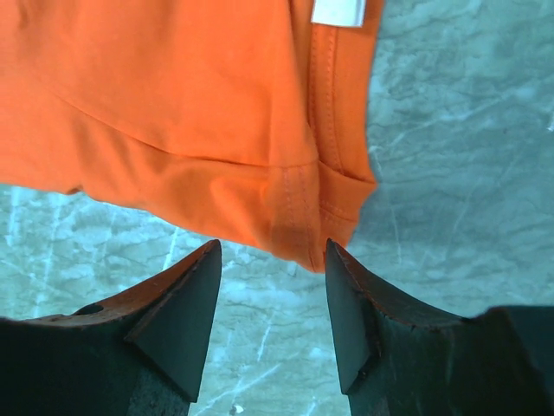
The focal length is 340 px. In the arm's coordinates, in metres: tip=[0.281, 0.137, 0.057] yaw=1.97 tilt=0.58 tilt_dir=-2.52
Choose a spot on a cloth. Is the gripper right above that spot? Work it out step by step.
Cloth: pixel (210, 116)
Going straight down, the gripper lands at: (280, 229)
Offset right in the image ≈ -0.038 m
Offset up in the image ≈ 0.053 m
Image right, in the arm's axes = (cos(yaw), sin(yaw)) = (cos(1.97), sin(1.97)) = (-0.389, 0.921)
Image up, in the arm's axes = (-sin(yaw), cos(yaw)) = (-0.921, -0.389)
Move = offset right · image right + offset up · image up = -0.038 · (-0.389, 0.921) + 0.053 · (-0.921, -0.389) = (-0.034, -0.056) m
Goal = tip + move = (0.281, 0.137) + (-0.034, -0.056) = (0.247, 0.081) m
Distance to move = √((-0.034)² + (-0.056)²) = 0.066 m
Lined up (within 0.02 m)? 0.066 ≥ 0.02, so no
